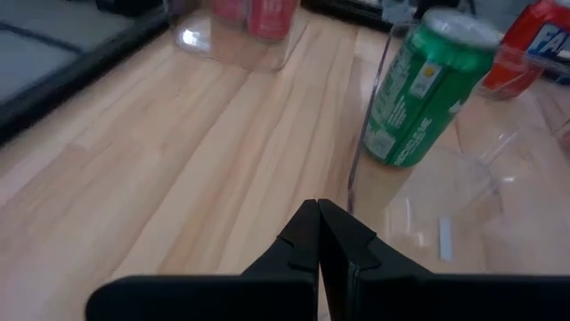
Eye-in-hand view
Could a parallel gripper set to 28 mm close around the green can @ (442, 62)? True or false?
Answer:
false
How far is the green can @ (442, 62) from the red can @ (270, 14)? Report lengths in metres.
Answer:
0.238 m
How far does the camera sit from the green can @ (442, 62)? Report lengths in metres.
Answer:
0.200 m
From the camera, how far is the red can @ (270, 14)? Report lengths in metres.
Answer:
0.361 m
